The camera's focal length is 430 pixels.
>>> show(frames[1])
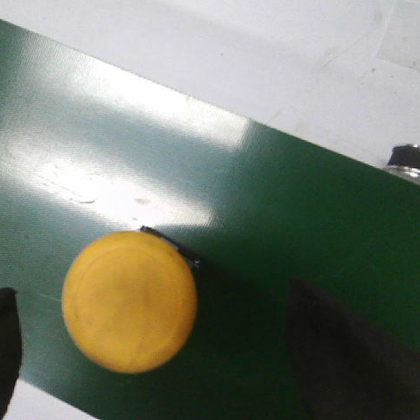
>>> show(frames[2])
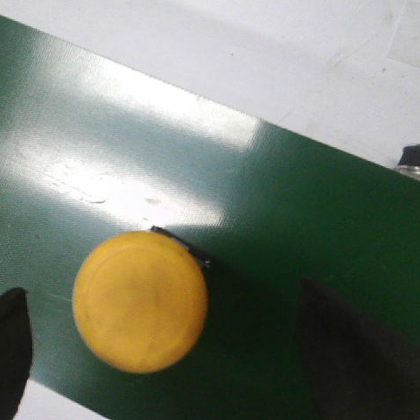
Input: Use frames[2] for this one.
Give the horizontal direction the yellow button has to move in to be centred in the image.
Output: right
